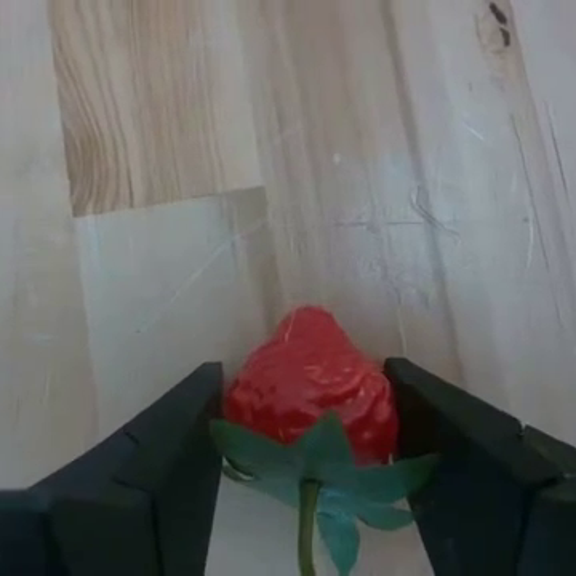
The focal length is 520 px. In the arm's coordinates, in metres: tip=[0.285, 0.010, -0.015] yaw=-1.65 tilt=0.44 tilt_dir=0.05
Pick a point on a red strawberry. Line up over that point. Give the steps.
Red strawberry: pixel (311, 389)
Where the gripper would land: (304, 379)
Gap right in the image ≈ 0.001 m
Gap up in the image ≈ 0.000 m
Image right, in the arm's axes = (cos(yaw), sin(yaw)) = (cos(-1.65), sin(-1.65)) = (-0.079, -0.997)
Image up, in the arm's axes = (-sin(yaw), cos(yaw)) = (0.997, -0.079)
Move = gap right * image right + gap up * image up = 0.001 * (-0.079, -0.997) + 0.000 * (0.997, -0.079) = (0.000, -0.001) m
New position = tip + move = (0.285, 0.010) + (0.000, -0.001) = (0.285, 0.009) m
Length of the move = sqrt(0.000^2 + (-0.001)^2) = 0.001 m
Lined up before the move (within 0.02 m)? 0.001 < 0.02, so yes
